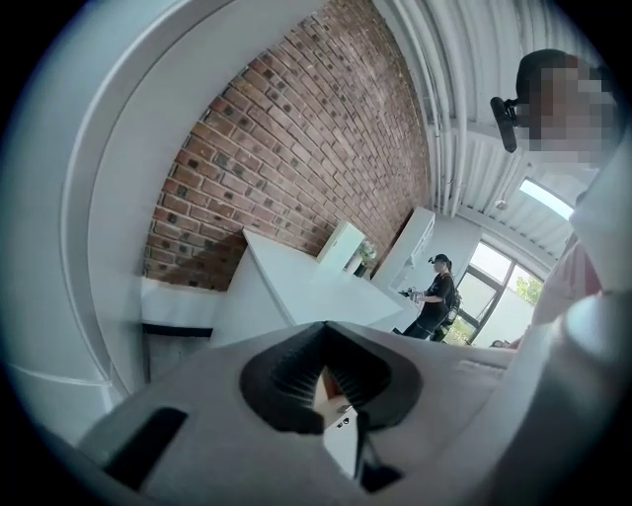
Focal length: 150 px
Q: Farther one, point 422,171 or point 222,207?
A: point 422,171
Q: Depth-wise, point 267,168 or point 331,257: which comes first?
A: point 267,168
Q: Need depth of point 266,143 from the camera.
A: approximately 545 mm
